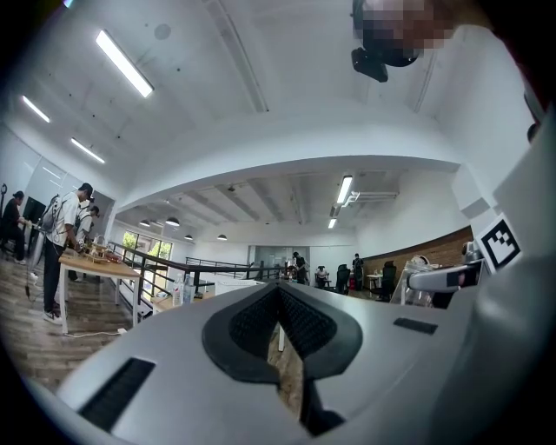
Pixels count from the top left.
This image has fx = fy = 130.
Input: How far away from the viewer does the spot at [354, 270] sit? Use metres. Tell me briefly.
Output: Looks like 5.11 m.
Input: How far away from the viewer does the spot at [356, 163] sit? Use metres. Tell me briefly.
Output: Looks like 1.21 m.
Input: How far away from the viewer does the spot at [327, 215] sit? Use metres. Tell me briefly.
Output: Looks like 5.69 m.
Input: How far away from the viewer does the spot at [177, 260] sit? Use metres. Tell me briefly.
Output: Looks like 6.61 m.
Input: How far away from the viewer does the spot at [167, 136] sit? Use metres. Tell me briefly.
Output: Looks like 2.29 m.
